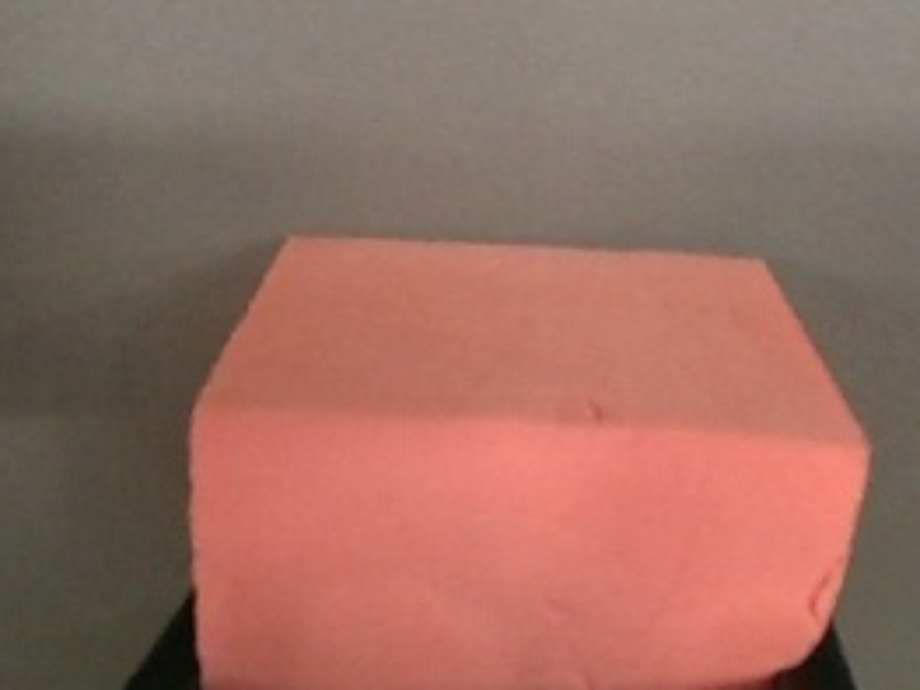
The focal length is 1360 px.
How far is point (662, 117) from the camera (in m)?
0.179
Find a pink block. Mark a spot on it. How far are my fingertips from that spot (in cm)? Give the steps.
Where the fingertips would meet: pixel (510, 678), depth ≈ 16.4 cm
Pink block: pixel (526, 499), depth ≈ 12.1 cm
Forward = object depth − fingertip depth = 12.1 − 16.4 = -4.3 cm
Right of the fingertips ≈ 0.4 cm
Down from the fingertips ≈ -3.3 cm
Straight-line distance = √(forward² + right² + down²) = √((-4.3)² + 0.4² + (-3.3)²) = 5.4 cm
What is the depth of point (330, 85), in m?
0.171
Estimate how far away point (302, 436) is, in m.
0.118
